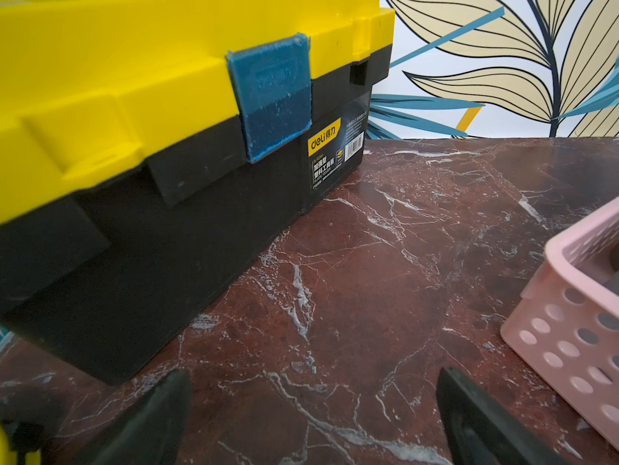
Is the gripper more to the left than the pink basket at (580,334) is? yep
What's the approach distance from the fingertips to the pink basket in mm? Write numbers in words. forty-one millimetres
